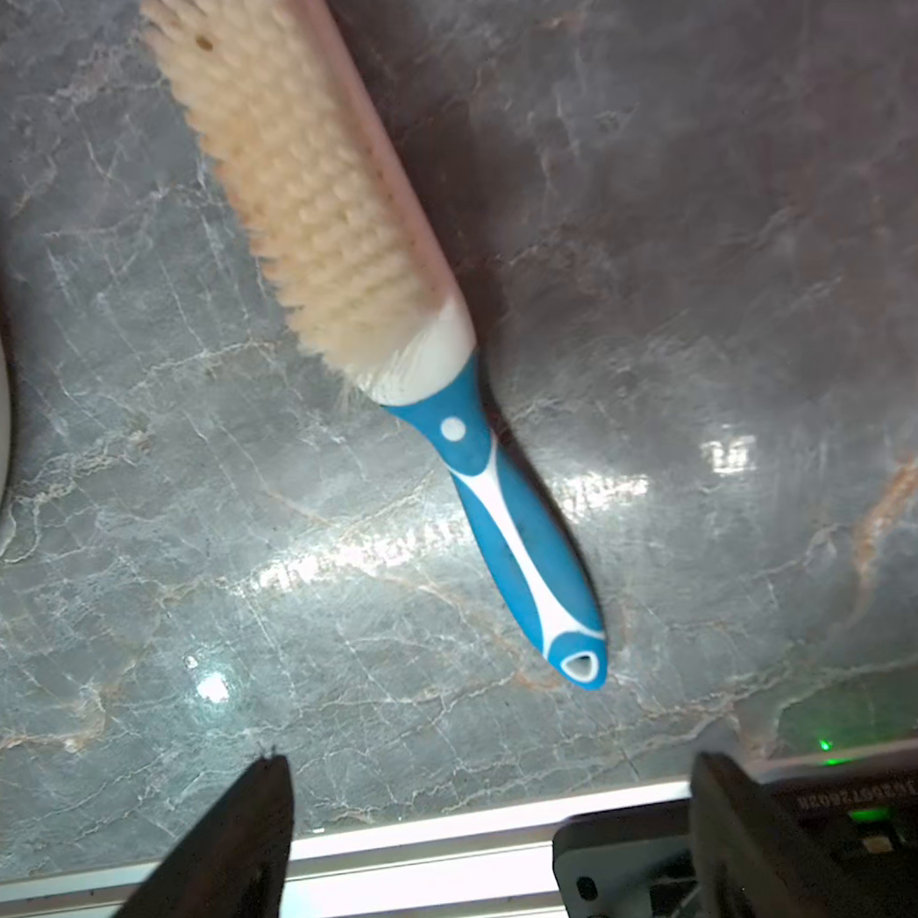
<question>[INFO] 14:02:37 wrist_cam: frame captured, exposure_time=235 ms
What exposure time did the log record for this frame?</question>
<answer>The log recorded an exposure time of 235 ms.</answer>
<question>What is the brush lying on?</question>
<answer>A grey marble-patterned surface</answer>
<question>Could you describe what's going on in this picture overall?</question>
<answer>A brush with pale bristles and a blue and white handle lies on a shiny grey marble-patterned surface. Two dark gripper fingers reach in from the bottom edge, and there is a bright metallic strip and a dark device with a green light near the bottom right. Part of a pale, curved object shows at the left edge.</answer>
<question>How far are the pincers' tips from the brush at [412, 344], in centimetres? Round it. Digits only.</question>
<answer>9</answer>
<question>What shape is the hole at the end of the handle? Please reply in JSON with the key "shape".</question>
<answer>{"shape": "rounded triangle"}</answer>
